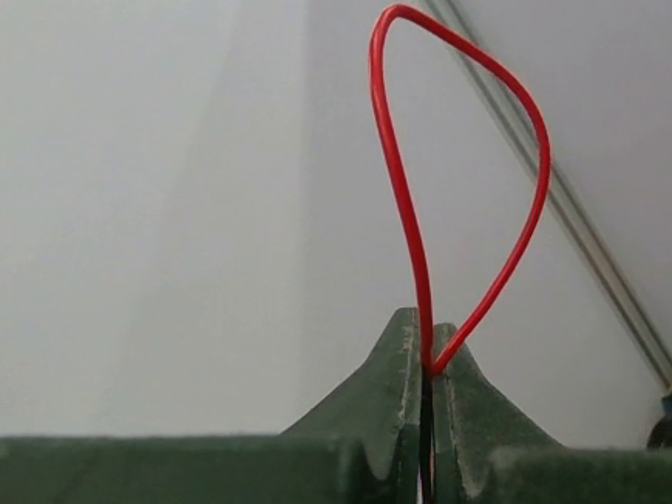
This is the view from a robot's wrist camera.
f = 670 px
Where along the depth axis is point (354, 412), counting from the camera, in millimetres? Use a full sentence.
The range from the camera to point (354, 412) is 91 mm.
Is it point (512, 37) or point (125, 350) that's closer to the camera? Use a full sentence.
Checking point (512, 37) against point (125, 350), the one with less depth is point (125, 350).
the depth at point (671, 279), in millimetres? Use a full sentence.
Point (671, 279) has a depth from the camera of 826 mm.
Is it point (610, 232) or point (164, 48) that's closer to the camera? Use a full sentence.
Between point (610, 232) and point (164, 48), the lens is nearest to point (164, 48).
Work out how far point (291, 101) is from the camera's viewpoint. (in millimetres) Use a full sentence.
The photo places point (291, 101) at a depth of 660 mm.
